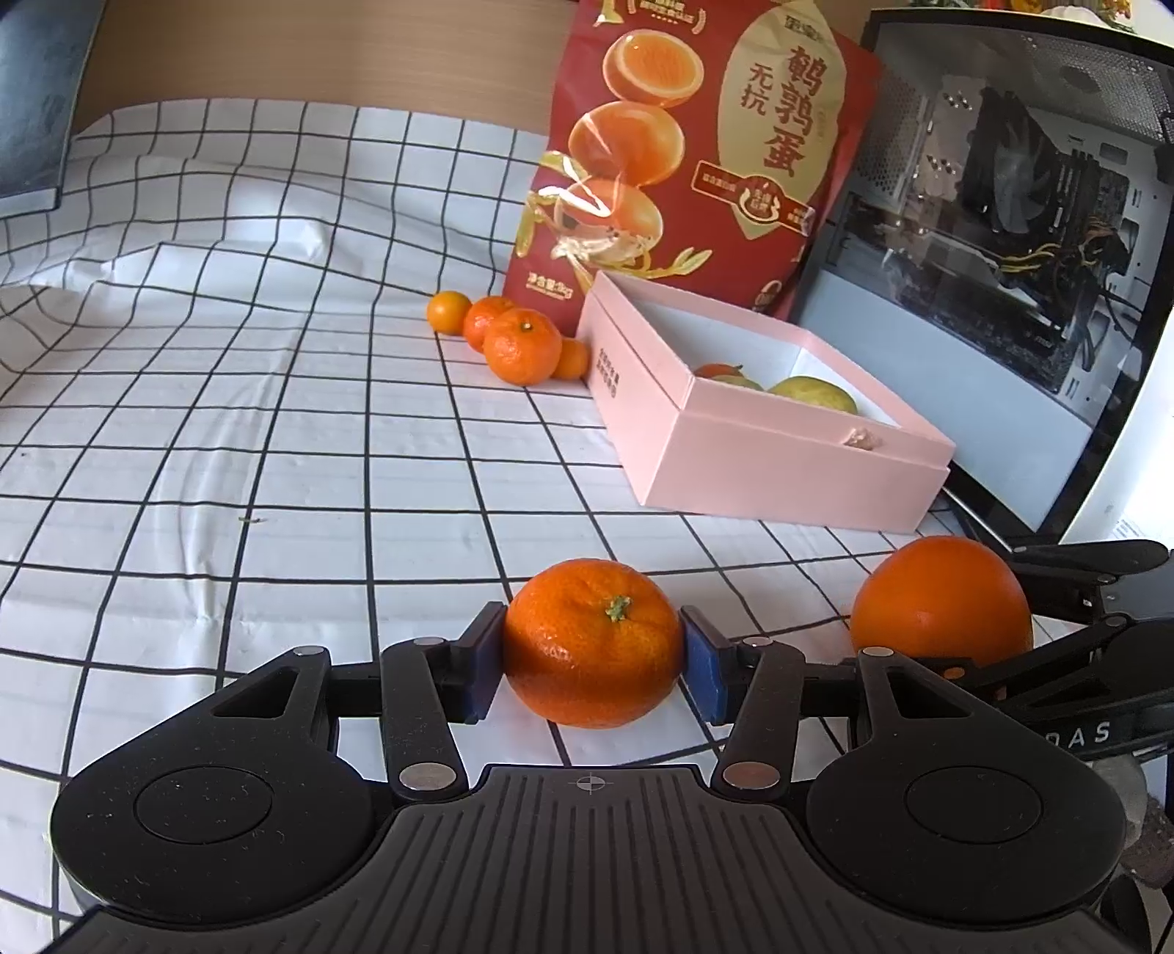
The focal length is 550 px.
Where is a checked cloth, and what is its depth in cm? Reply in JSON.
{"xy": [257, 412], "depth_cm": 23.3}
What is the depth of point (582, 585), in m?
0.133
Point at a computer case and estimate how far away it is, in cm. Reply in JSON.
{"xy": [1012, 244], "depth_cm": 30.8}
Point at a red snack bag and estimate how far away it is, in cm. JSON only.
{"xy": [698, 147], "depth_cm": 36.3}
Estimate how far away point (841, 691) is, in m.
0.086
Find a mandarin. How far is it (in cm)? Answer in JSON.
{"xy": [593, 641], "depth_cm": 12.2}
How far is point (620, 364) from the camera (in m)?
0.302
